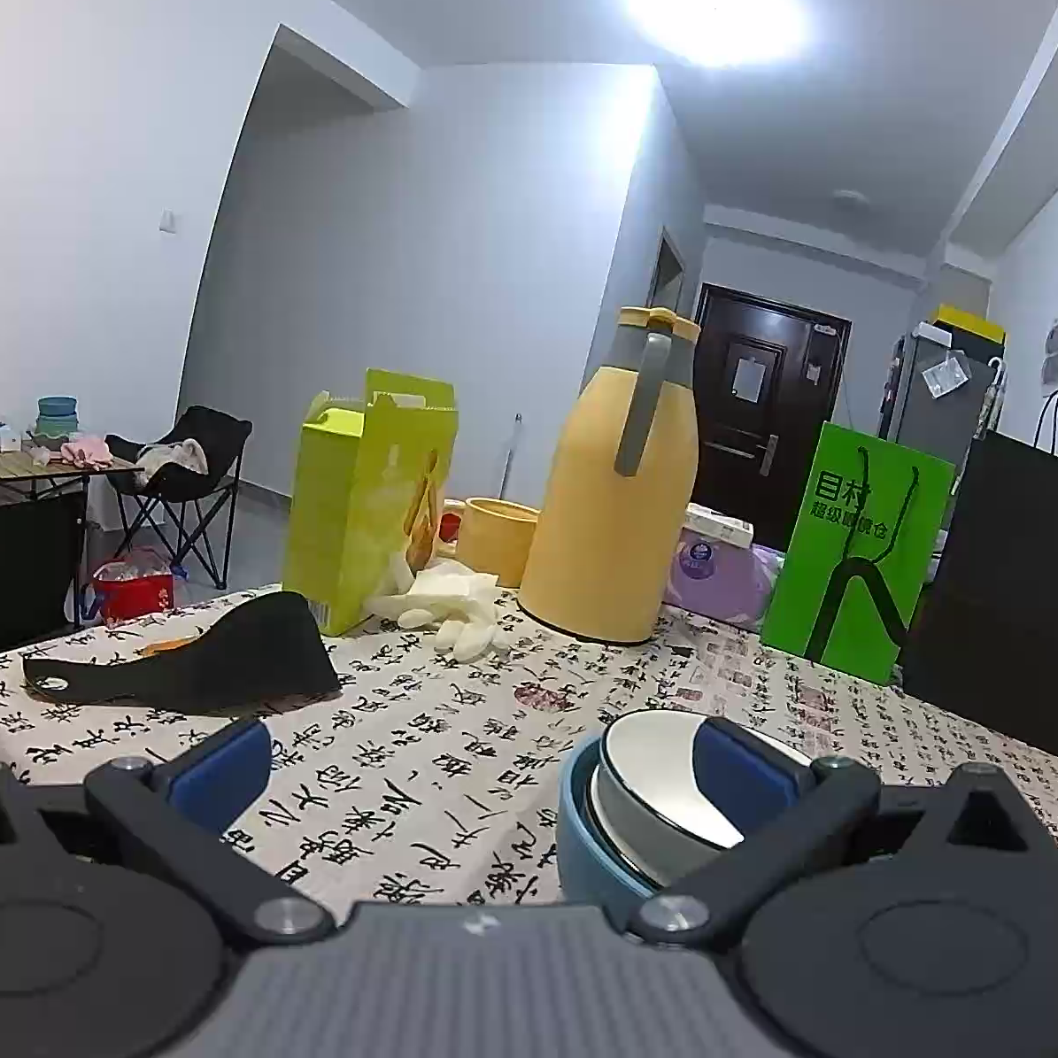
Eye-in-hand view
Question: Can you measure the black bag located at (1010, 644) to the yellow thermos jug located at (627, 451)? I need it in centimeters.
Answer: 54.4 centimeters

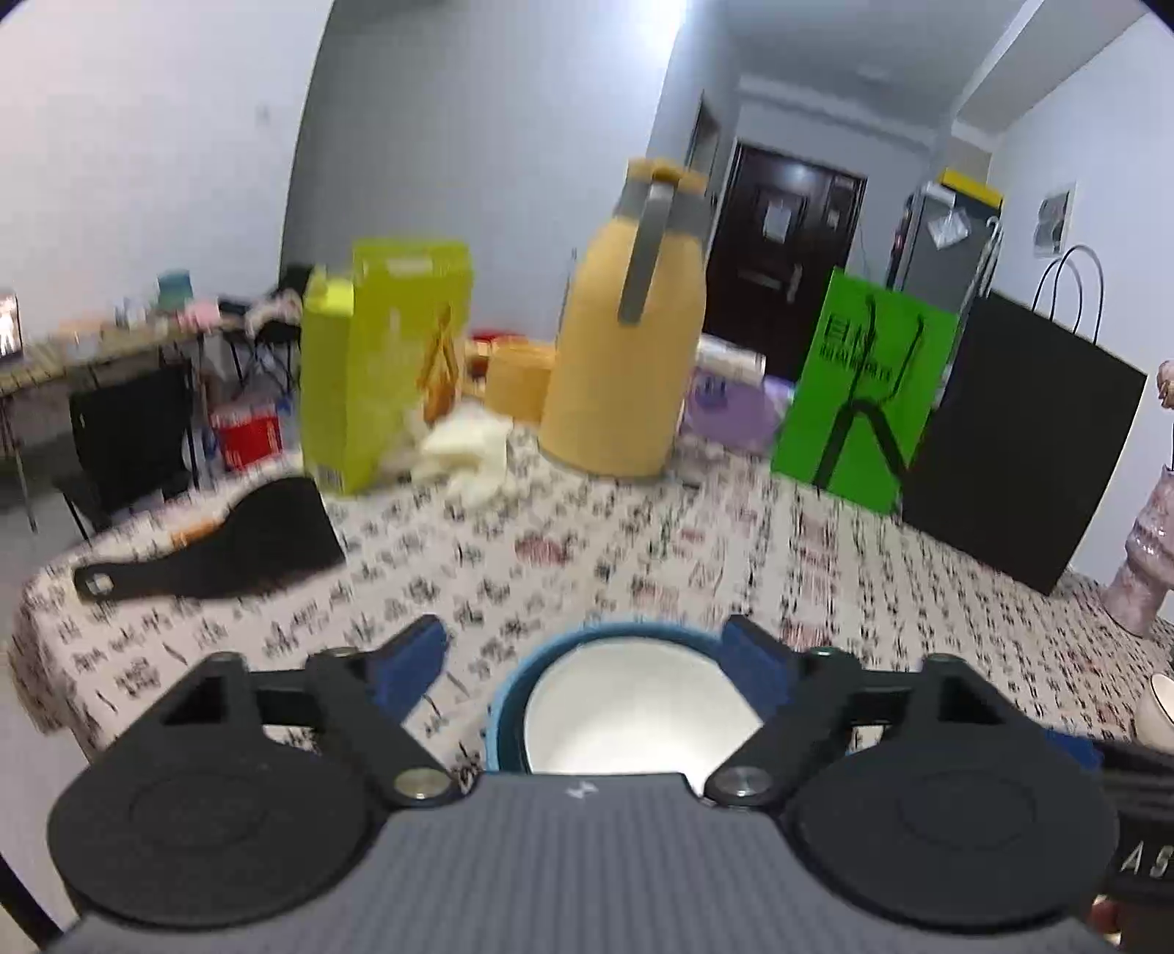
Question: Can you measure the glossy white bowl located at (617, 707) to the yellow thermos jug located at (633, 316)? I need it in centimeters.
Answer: 35.4 centimeters

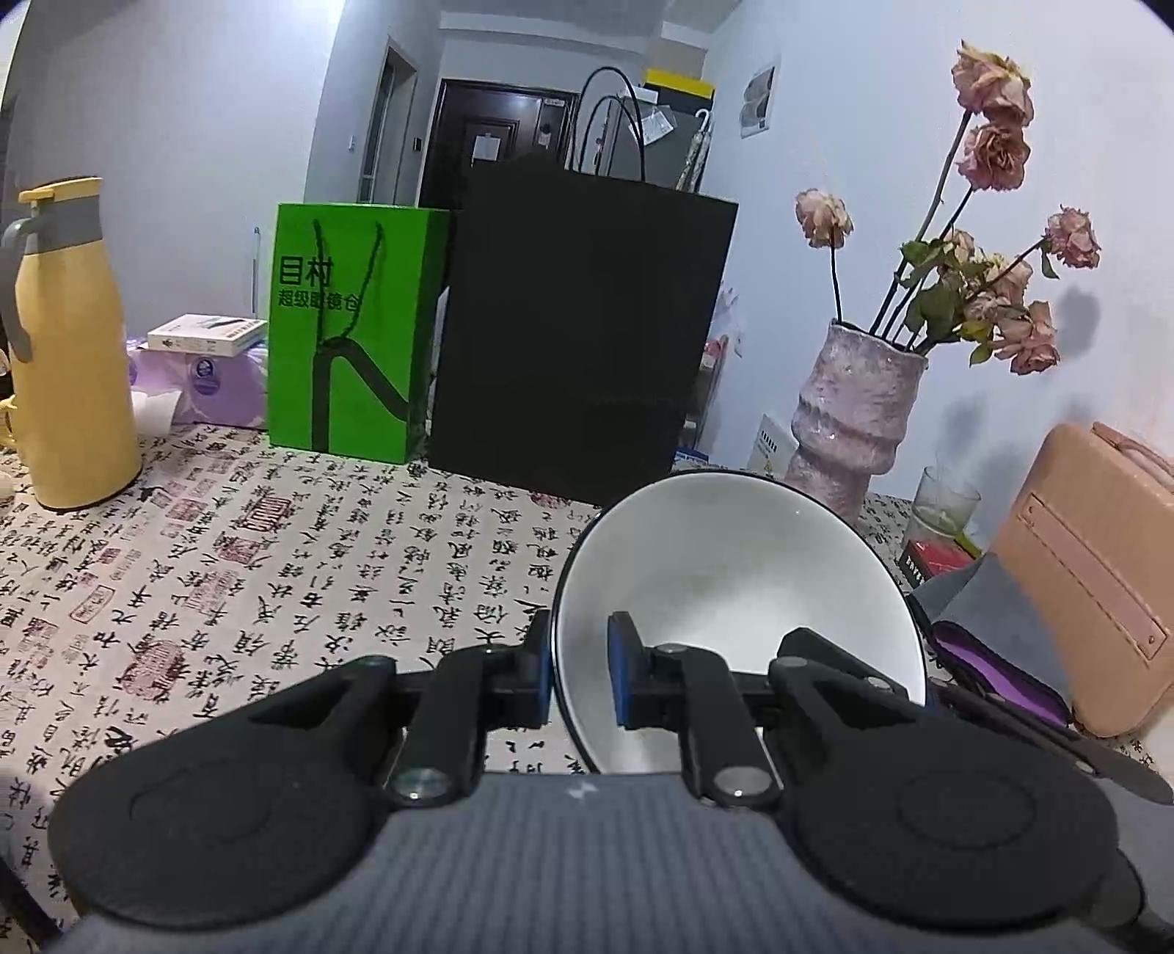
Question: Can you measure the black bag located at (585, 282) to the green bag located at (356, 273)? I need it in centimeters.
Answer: 23.7 centimeters

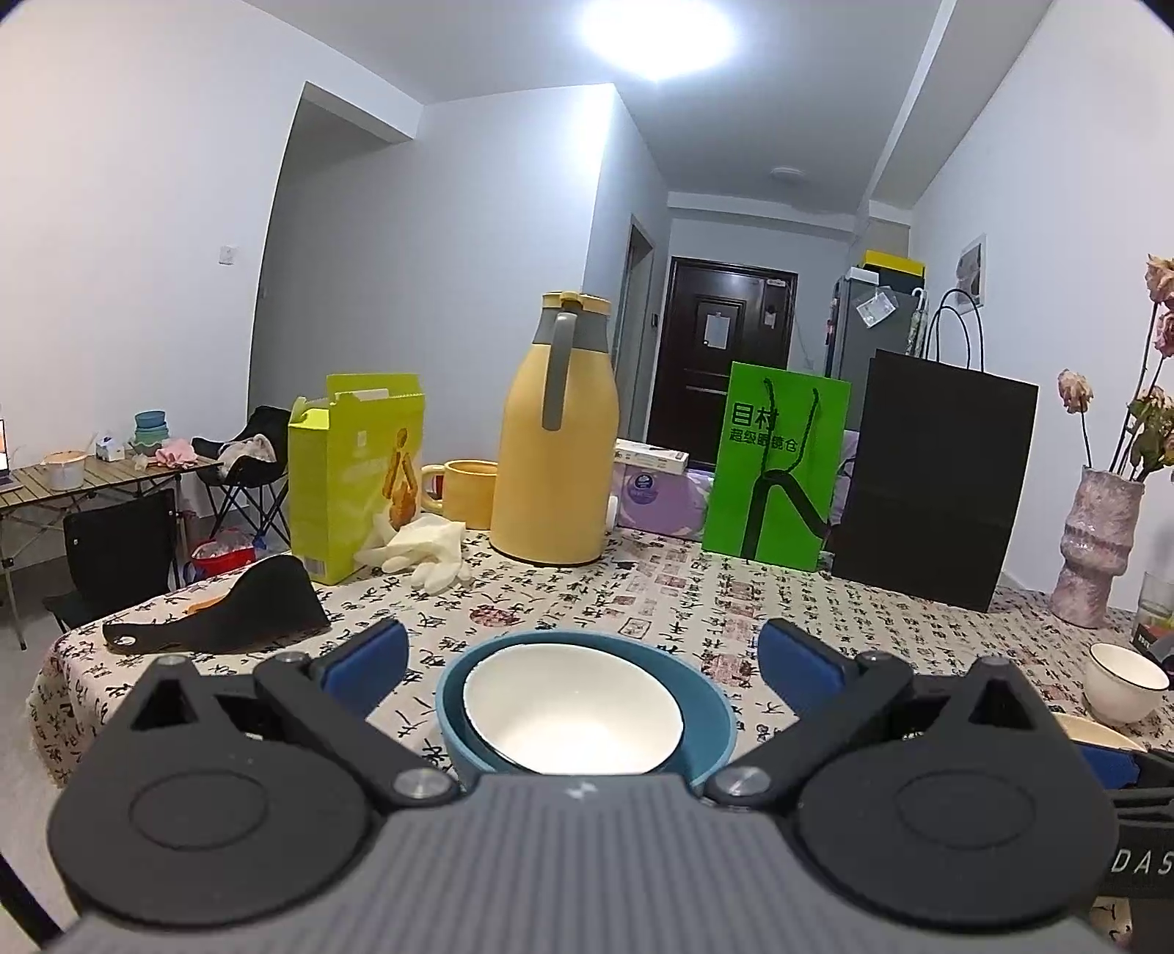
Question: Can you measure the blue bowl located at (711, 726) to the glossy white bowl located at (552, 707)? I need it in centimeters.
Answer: 9.9 centimeters

